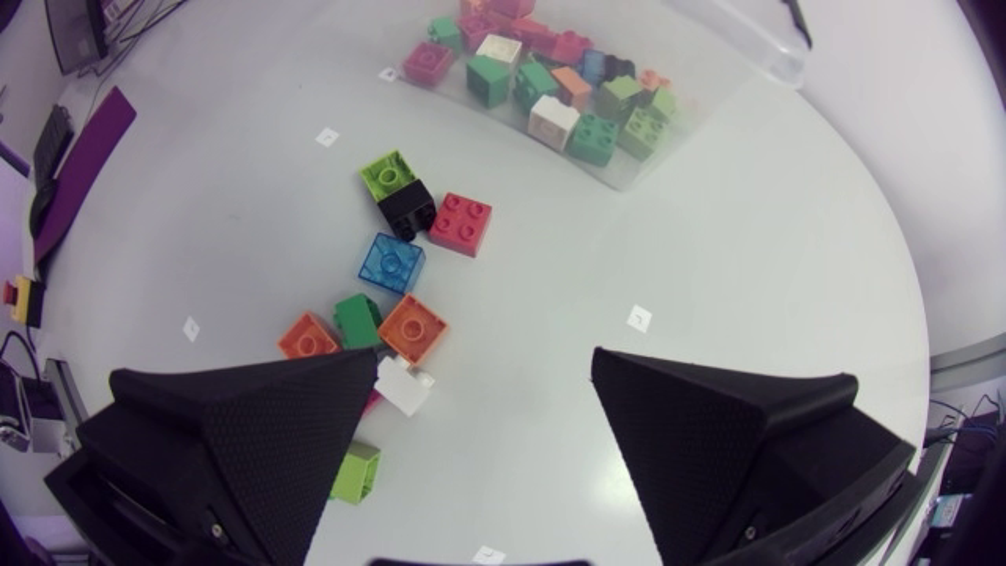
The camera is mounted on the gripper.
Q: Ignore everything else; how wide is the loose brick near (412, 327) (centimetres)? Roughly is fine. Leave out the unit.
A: 3
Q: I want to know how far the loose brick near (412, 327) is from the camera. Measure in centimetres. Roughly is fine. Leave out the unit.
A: 21
